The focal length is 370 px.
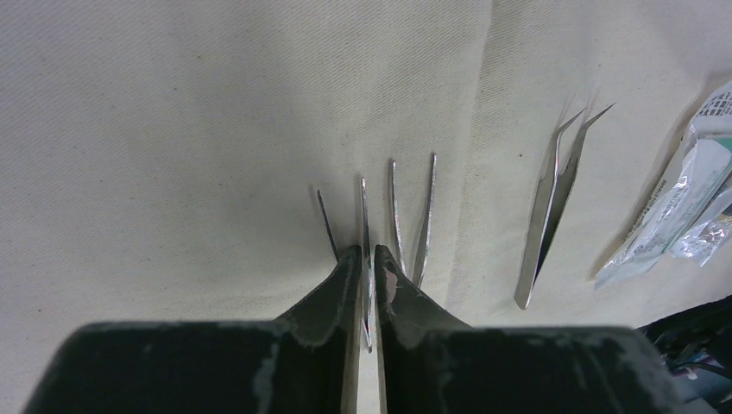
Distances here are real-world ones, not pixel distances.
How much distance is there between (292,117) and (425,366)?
0.289 feet

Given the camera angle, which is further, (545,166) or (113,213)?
(545,166)

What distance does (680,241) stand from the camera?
0.223 metres

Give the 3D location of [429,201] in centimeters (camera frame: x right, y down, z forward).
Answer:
(2.2, -0.3, 14.4)

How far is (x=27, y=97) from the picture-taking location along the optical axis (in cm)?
8.5

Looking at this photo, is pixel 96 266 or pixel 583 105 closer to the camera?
pixel 96 266

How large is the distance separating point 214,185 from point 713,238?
0.277m

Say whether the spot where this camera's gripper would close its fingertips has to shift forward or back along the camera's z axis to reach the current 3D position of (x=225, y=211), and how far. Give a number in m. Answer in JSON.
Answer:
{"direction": "back", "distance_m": 0.030}

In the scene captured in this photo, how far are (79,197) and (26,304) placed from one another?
45mm

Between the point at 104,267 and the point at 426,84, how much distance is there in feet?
0.383

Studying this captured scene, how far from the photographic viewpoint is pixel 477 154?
0.455 feet

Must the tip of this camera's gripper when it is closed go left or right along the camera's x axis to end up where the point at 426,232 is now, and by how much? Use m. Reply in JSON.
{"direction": "right", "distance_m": 0.024}

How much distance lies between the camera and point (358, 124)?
0.116m

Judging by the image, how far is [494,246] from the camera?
0.571ft

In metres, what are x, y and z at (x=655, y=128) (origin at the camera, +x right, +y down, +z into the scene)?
(0.126, -0.035, 0.164)

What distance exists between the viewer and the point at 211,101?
9.9 cm

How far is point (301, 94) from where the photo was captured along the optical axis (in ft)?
0.344

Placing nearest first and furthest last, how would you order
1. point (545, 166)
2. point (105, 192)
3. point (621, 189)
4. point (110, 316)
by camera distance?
point (105, 192)
point (110, 316)
point (545, 166)
point (621, 189)

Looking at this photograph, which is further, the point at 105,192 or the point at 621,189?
the point at 621,189

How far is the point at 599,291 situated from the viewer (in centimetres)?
23.9

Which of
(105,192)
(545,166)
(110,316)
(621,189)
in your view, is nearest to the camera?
(105,192)

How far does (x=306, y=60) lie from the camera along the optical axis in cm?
10.0

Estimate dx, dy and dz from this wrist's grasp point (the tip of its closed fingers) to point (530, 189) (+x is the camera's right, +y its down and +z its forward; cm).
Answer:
(6.9, -2.7, 1.0)

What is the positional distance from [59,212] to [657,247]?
0.933ft

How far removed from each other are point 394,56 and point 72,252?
112 millimetres

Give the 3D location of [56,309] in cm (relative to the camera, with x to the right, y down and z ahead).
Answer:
(-10.2, 3.3, 12.0)

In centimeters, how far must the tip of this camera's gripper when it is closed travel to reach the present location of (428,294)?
4.8
